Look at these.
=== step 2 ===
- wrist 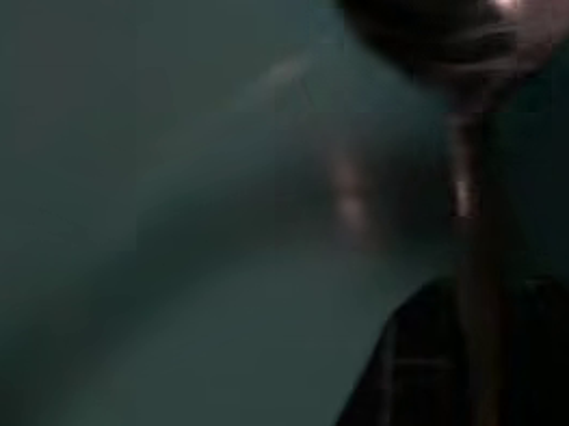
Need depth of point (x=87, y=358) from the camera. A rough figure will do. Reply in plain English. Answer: That's 127 mm.
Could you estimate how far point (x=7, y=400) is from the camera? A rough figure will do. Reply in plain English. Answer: About 124 mm.
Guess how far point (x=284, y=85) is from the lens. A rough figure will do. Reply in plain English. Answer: Roughly 134 mm.
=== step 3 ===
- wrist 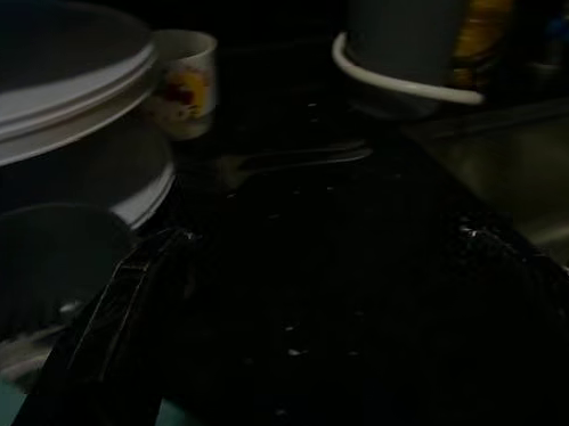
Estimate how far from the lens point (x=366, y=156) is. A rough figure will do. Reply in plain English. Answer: It's 416 mm away.
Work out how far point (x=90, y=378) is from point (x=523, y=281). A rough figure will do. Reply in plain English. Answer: The distance is about 76 mm.
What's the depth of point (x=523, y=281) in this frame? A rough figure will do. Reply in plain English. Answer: Roughly 87 mm from the viewpoint.
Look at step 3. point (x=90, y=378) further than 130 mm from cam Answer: nope
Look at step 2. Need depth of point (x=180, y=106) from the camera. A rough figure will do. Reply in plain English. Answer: It's about 135 mm away.
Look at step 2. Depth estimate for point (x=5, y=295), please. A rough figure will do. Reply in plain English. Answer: Around 127 mm.
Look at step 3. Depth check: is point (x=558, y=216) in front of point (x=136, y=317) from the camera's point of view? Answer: nope
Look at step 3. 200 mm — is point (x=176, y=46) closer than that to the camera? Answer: nope
